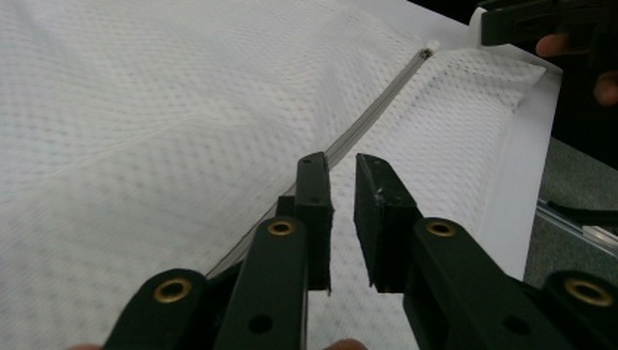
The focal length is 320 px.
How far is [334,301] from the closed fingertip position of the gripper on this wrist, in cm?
5.2

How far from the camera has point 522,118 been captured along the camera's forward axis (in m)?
0.23

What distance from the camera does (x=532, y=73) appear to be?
250 millimetres

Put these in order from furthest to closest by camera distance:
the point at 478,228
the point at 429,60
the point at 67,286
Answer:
the point at 429,60 > the point at 478,228 > the point at 67,286

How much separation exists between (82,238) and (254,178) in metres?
0.07

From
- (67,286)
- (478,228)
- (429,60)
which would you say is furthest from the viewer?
(429,60)

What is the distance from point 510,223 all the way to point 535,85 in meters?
0.15

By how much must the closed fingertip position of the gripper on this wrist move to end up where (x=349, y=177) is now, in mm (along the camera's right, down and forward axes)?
(12, -1, 59)

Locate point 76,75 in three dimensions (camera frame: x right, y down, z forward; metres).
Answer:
(-0.130, -0.056, 0.176)

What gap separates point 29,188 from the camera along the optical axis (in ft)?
0.43

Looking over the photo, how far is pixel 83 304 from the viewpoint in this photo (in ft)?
0.37

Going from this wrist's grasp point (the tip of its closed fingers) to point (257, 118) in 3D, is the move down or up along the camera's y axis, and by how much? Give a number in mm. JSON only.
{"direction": "up", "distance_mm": 34}

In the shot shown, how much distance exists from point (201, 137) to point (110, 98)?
0.06 m

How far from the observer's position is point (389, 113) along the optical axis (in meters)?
0.21

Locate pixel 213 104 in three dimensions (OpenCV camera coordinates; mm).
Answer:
(-55, -41, 181)

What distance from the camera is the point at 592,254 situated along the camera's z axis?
103.1cm

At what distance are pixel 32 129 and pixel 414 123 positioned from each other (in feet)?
0.68

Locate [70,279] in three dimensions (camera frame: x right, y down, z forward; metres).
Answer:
(-0.089, 0.039, 0.117)

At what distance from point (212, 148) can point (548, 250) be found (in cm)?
121.5

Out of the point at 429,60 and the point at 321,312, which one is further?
the point at 429,60

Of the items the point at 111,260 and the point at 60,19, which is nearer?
the point at 111,260

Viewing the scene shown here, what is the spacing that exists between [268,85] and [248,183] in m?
0.08

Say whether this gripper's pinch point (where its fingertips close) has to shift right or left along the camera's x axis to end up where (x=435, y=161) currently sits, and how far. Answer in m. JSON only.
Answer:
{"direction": "right", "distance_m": 0.064}

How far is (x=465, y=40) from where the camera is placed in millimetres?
296

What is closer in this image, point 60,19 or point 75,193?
point 75,193

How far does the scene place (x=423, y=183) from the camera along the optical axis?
0.17 meters

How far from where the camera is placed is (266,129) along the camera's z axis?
0.17 metres
